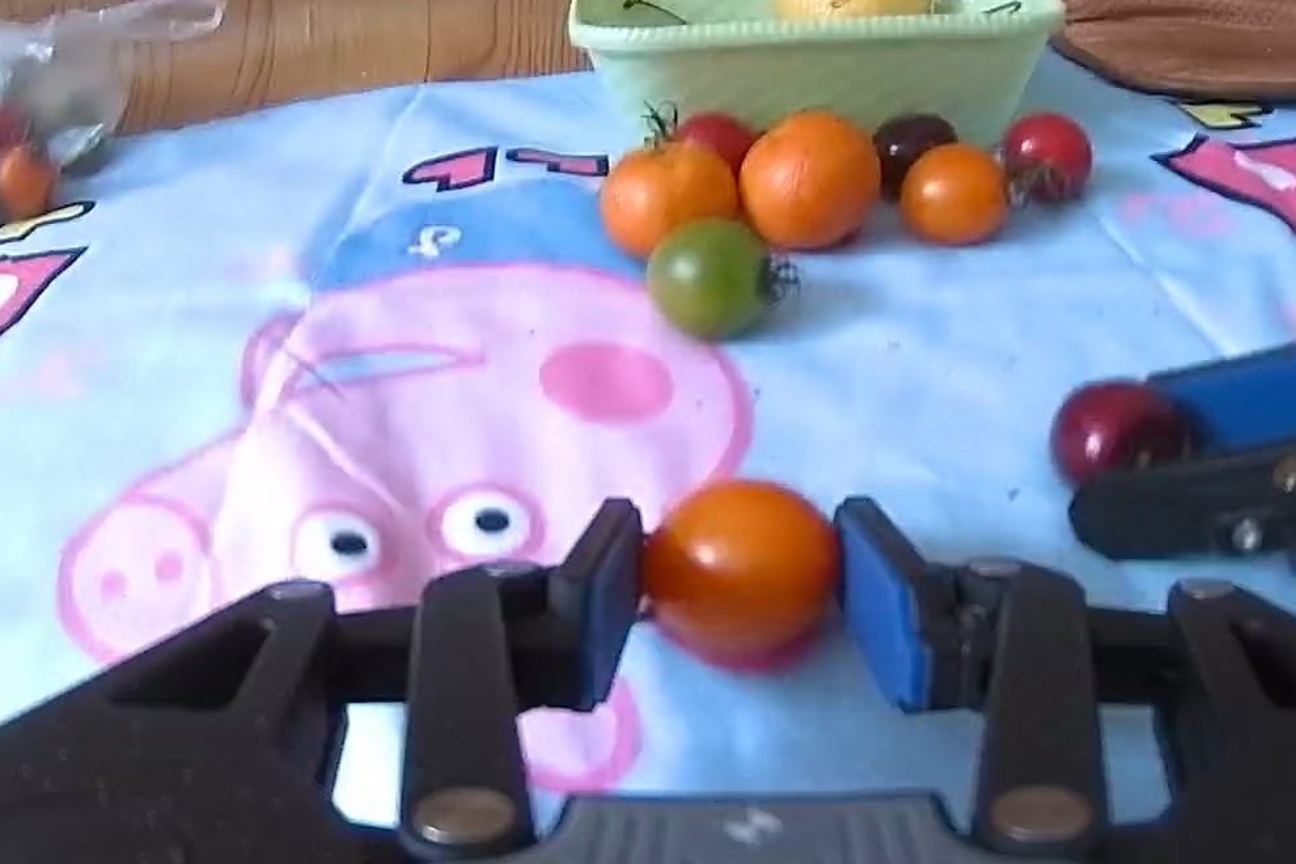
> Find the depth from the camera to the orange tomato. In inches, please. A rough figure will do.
5
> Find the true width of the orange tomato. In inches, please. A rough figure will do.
1
